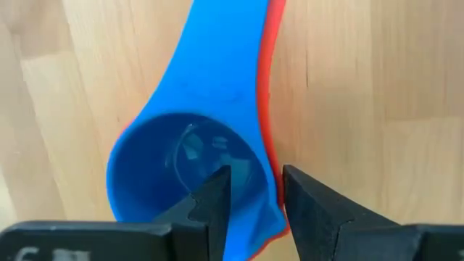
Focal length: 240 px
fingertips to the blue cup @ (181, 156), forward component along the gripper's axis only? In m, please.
0.034 m
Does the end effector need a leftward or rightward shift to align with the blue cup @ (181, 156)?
left
